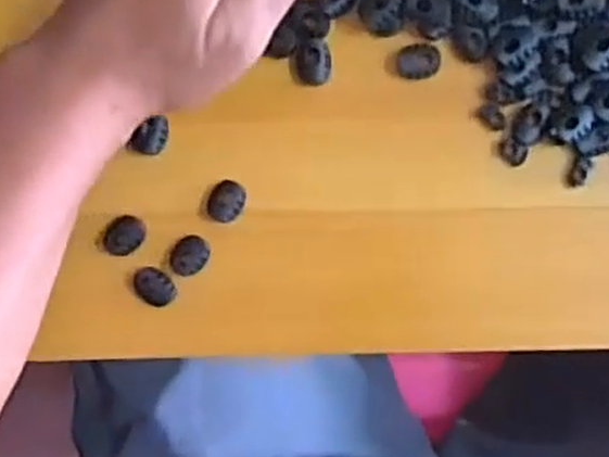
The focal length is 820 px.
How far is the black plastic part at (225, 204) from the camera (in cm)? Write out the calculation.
Edges: (225, 179), (225, 223)
Actual span ≈ 2.3 cm
Span in the image = 223 − 179 = 44 px
Distance = focal length × actual span ÷ span in the image = 820 × 2.3 ÷ 44 = 42.9 cm
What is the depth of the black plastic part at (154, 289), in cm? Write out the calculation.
Edges: (132, 287), (176, 287)
Actual span ≈ 2.3 cm
Span in the image = 176 − 132 = 44 px
Distance = focal length × actual span ÷ span in the image = 820 × 2.3 ÷ 44 = 42.9 cm
